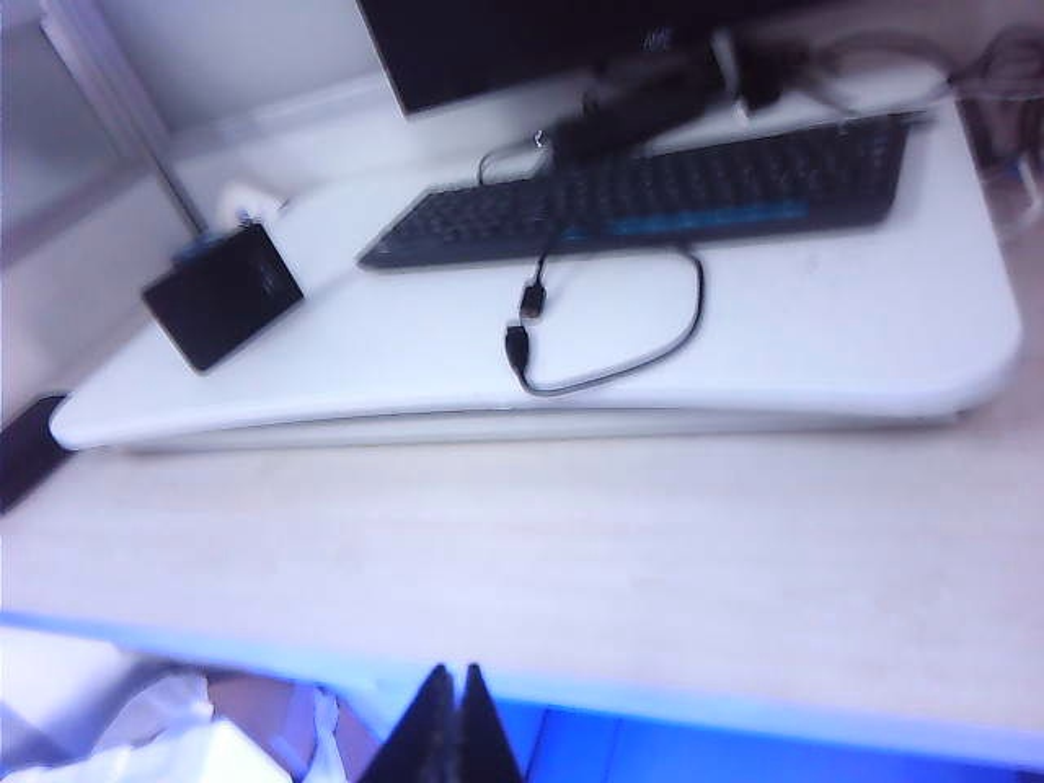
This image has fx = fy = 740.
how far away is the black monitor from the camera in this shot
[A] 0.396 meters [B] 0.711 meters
B
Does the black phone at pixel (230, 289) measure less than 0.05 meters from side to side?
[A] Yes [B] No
B
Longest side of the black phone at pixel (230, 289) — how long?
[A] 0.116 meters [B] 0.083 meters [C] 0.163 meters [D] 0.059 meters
A
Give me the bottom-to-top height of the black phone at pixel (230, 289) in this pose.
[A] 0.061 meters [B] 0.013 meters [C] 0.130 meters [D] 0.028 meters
C
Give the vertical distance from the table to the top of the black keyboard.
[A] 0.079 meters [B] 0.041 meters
A
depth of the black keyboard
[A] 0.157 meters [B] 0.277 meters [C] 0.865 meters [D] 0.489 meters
D
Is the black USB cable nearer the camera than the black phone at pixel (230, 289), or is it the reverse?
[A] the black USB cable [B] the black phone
A
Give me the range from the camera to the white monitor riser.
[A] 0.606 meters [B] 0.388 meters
B
